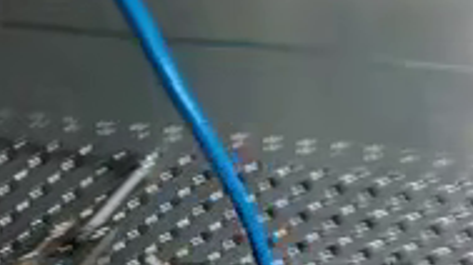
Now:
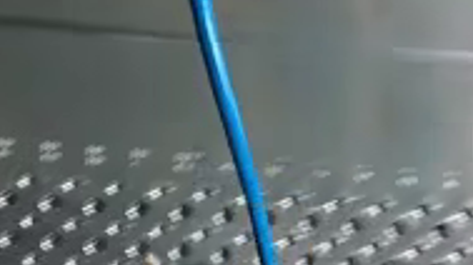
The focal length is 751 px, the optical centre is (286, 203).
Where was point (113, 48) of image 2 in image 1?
[332, 66]
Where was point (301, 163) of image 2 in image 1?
[466, 156]
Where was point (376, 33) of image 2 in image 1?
out of view
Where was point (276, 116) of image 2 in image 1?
[451, 119]
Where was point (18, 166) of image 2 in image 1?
[248, 154]
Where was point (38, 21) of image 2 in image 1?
[279, 45]
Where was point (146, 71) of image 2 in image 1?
[355, 83]
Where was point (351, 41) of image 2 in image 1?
out of view
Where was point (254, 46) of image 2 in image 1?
[439, 66]
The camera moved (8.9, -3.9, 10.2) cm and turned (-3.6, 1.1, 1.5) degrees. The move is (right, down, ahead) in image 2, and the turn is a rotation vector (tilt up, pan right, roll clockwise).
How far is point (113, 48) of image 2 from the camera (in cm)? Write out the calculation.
Same point in image 1: (332, 66)
Lens distortion: small
Without the rotation = (332, 66) rotated by (3.6, -1.1, -1.5) degrees = (314, 16)
Disparity in x = 314 - 113 = 201 px
Pixels from centre = 314 - 286 = 28 px
Depth = (focal length × move right - pixels from centre × move ahead) / disparity = (751 × 8.9 - 28 × 10.2) / 201 = (6683.9 - 285.6) / 201 = 6398.3 / 201 = 31.8 cm
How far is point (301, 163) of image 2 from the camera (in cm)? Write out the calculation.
Same point in image 1: (466, 156)
Lens distortion: small
Without the rotation = (466, 156) rotated by (3.6, -1.1, -1.5) degrees = (450, 104)
Disparity in x = 450 - 301 = 149 px
Pixels from centre = 450 - 286 = 164 px
Depth = (focal length × move right - pixels from centre × move ahead) / disparity = (751 × 8.9 - 164 × 10.2) / 149 = (6683.9 - 1672.8) / 149 = 5011.1 / 149 = 33.6 cm
